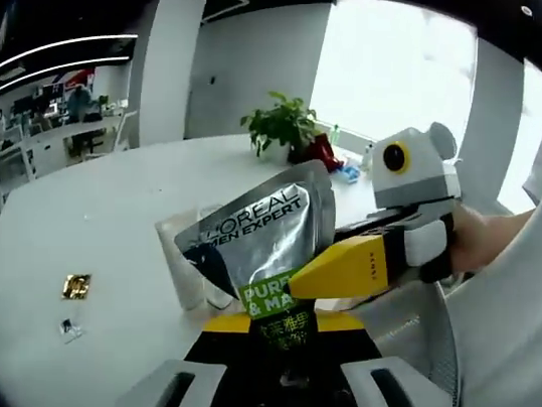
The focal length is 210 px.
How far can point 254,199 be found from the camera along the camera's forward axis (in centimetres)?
11.3

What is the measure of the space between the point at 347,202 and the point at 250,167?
0.439 m

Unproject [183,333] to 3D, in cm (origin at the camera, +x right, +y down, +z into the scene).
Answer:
(-13.4, 19.2, 25.6)

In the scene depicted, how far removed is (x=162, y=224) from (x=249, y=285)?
143 millimetres

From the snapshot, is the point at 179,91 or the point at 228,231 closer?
the point at 228,231

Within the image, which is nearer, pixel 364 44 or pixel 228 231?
pixel 228 231

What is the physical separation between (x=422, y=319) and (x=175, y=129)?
325.7 cm

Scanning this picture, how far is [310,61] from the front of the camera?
7.042ft

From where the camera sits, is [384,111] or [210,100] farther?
[210,100]

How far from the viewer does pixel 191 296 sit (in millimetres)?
260

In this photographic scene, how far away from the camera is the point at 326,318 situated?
0.090 metres

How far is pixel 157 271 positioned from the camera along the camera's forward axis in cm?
35.0

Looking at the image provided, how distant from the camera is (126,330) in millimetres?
227

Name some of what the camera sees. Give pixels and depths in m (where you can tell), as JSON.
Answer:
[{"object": "small gold packet", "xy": [75, 284]}, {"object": "potted plant", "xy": [280, 123], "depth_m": 0.920}]

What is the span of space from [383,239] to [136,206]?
619 millimetres

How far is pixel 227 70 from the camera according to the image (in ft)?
9.019

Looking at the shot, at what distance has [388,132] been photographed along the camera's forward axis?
6.480 feet

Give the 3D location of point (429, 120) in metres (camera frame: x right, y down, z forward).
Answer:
(1.635, -0.894, 1.637)
